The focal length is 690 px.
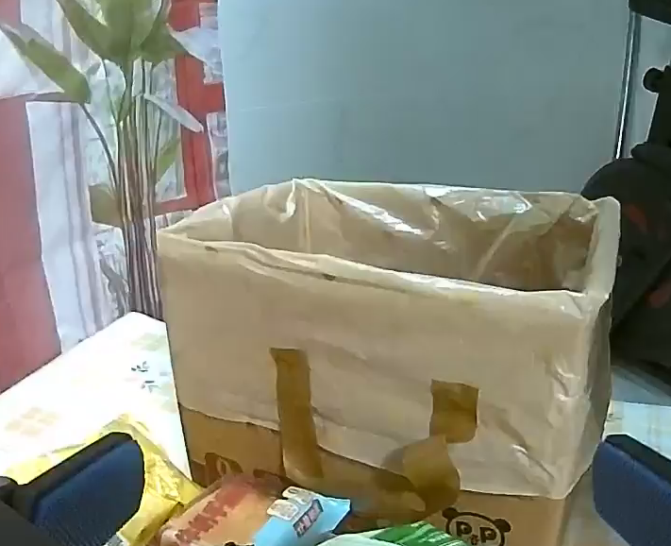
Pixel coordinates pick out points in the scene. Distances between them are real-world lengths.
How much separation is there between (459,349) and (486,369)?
0.064 feet

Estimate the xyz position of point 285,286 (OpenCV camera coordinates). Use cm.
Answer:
(-3.1, 0.8, 43.9)

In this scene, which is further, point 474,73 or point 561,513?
point 474,73

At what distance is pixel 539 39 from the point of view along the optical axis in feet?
5.324

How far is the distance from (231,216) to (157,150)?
47.0 centimetres

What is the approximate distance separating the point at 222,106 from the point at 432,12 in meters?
0.654

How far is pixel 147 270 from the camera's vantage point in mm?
996

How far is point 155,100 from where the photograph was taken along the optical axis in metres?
0.950

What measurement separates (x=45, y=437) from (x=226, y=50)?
0.909m

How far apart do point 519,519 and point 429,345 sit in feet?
0.430

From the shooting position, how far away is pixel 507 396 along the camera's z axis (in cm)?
39.0

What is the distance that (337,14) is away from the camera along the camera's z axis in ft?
4.612

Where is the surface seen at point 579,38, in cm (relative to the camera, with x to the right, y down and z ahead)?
(62.5, -60.5, 166.4)

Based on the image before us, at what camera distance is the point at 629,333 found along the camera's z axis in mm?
1596

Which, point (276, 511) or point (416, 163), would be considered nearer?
point (276, 511)

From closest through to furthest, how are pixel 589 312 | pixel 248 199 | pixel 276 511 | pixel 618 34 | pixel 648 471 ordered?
1. pixel 648 471
2. pixel 589 312
3. pixel 276 511
4. pixel 248 199
5. pixel 618 34

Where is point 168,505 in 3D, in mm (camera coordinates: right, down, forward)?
(-125, 172, 493)

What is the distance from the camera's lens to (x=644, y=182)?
4.790ft

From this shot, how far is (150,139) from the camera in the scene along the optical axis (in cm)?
95.6

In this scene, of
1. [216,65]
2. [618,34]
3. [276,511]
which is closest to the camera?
[276,511]

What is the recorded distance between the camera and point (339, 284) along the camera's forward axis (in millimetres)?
418

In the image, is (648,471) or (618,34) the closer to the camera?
(648,471)

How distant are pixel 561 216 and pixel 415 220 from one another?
126mm
